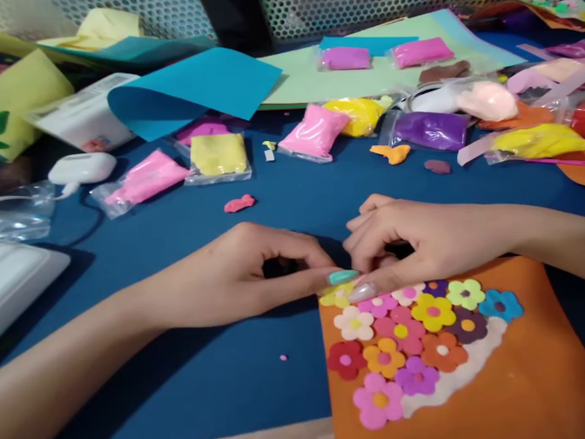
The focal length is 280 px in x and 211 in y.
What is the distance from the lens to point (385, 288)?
0.16 meters

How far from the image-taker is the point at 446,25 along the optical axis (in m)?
0.32

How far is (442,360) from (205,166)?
10.52 inches

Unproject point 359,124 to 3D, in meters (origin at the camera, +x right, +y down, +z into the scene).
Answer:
(0.067, -0.126, 0.258)

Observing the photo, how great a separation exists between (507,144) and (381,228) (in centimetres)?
17.3

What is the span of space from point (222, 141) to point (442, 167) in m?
0.22

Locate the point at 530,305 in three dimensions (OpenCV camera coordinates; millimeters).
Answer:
(146, 70, 161)

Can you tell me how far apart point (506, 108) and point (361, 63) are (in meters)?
0.20

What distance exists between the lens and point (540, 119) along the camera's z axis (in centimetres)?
21.3

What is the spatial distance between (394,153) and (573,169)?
15.6cm

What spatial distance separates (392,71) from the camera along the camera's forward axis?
0.30 m

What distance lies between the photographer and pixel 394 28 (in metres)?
0.35

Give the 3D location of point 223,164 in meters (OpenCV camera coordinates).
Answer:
(-0.066, -0.072, 0.275)

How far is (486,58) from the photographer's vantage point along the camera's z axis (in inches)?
10.40

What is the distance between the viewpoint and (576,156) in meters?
0.21

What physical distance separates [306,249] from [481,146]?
209 millimetres

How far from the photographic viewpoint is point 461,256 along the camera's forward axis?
0.14 metres

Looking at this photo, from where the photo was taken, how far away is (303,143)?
258 millimetres
